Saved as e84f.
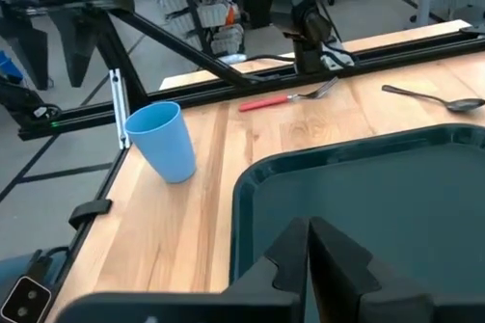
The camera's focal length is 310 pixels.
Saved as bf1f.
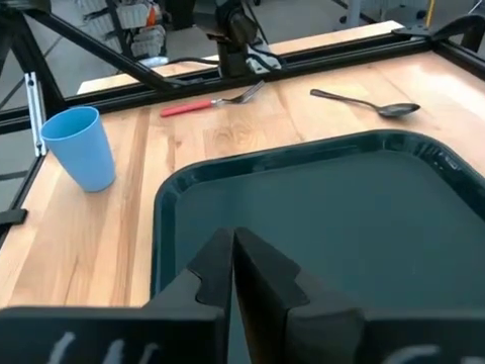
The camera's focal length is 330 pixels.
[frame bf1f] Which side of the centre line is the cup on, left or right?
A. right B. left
B

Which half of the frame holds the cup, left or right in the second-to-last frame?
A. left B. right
A

